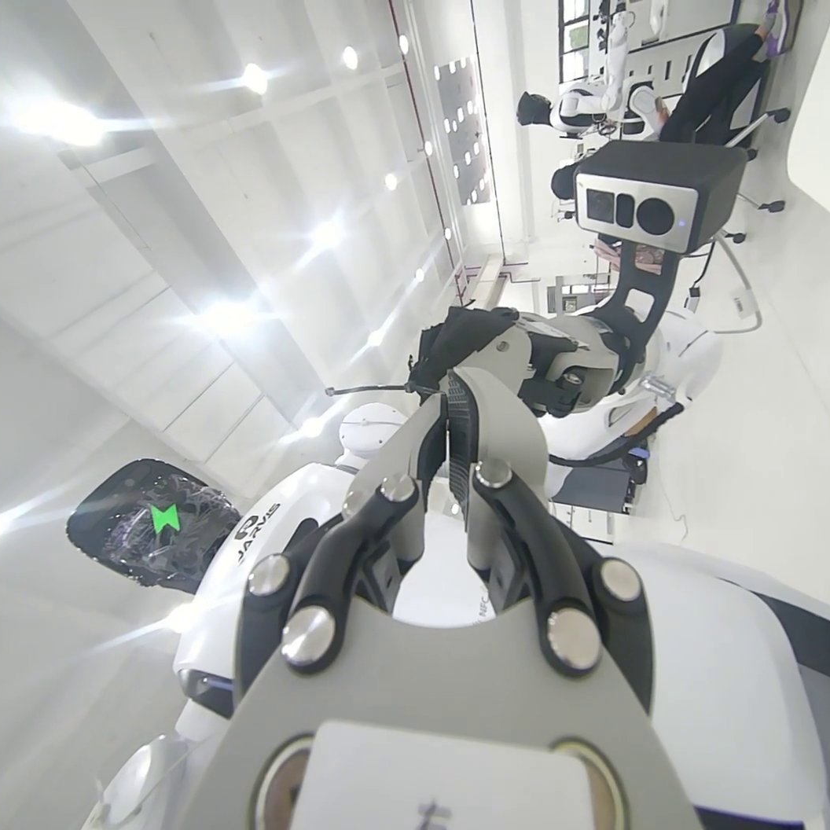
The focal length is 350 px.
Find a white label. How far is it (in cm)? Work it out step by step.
Position in the image: (369, 776)
Edges: (306, 775), (586, 775)
Apparent span = 586 - 306 = 280 px
Real span: about 3.8 cm
Distance = focal length * real span / apparent span = 350 * 3.8 / 280 = 4.8 cm
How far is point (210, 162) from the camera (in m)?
2.654
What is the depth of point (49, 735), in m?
2.217
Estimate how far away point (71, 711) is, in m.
2.309
